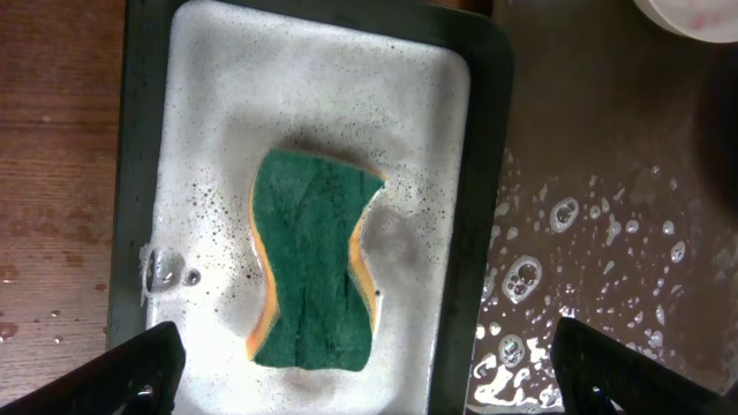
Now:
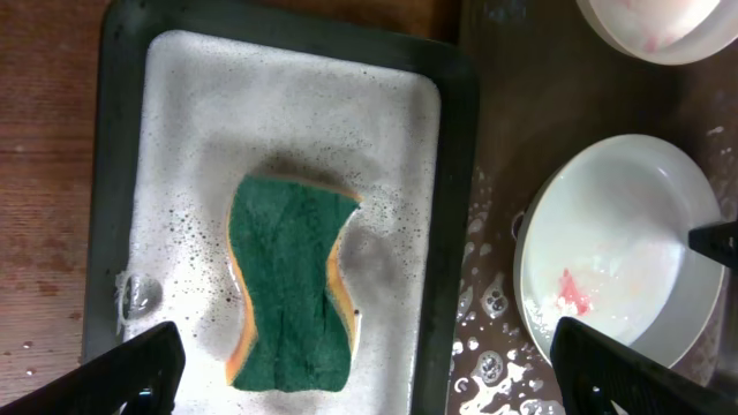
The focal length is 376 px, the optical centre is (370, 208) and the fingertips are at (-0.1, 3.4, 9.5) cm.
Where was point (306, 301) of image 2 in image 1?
[328, 280]
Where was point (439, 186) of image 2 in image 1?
[466, 166]
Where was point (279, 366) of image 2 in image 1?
[300, 343]
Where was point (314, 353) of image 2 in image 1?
[335, 332]
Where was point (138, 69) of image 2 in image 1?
[163, 40]
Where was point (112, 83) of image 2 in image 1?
[137, 53]
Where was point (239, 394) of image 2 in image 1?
[259, 370]
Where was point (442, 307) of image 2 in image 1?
[465, 290]
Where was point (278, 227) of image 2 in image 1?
[302, 203]
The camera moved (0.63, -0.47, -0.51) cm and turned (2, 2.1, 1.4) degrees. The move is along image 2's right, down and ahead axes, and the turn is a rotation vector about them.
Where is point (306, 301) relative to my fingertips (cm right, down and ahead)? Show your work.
Same point in image 1: (328, 280)
Lens distortion: small
Corrected for the turn = (328, 280) rotated by (-2, -2.1, -1.4) degrees = (316, 295)
Disparity in x = 316 − 306 = 10 px
Pixels from centre = 316 − 370 = -54 px
Depth = (focal length × move right − pixels from centre × move ahead) / disparity = (376 × 0.63 − (-54) × (-0.51)) / 10 = (236.88 − 27.54) / 10 = 209.34 / 10 = 20.9 cm
Right of the camera = (x − centre x) × depth / focal length = (306 − 370) × 20.9 / 376 = -3.6 cm
Down from the camera = (y − centre y) × depth / focal length = (301 − 208) × 20.9 / 376 = 5.2 cm
From the fingertips = (right, down, depth) − fingertips = (-3.6, 5.2, 20.9) − (-0.1, 3.4, 9.5) = (-3.5, 1.8, 11.4) cm
If I closed now, would that point be between the fingertips? no
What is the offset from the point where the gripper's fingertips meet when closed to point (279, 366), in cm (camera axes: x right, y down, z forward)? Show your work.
Same point in image 1: (300, 343)
Lens distortion: small
Corrected for the turn = (300, 343) rotated by (-2, -2.1, -1.4) degrees = (288, 361)
Disparity in x = 288 − 279 = 9 px, too small to triangulate
Estimated depth ≈ 20.1 cm
Right of the camera = (x − centre x) × depth / focal length = (279 − 370) × 20.1 / 376 = -4.9 cm
Down from the camera = (y − centre y) × depth / focal length = (366 − 208) × 20.1 / 376 = 8.4 cm
From the fingertips = (right, down, depth) − fingertips = (-4.9, 8.4, 20.1) − (-0.1, 3.4, 9.5) = (-4.8, 5.0, 10.6) cm
If I closed now, would that point be between the fingertips? no
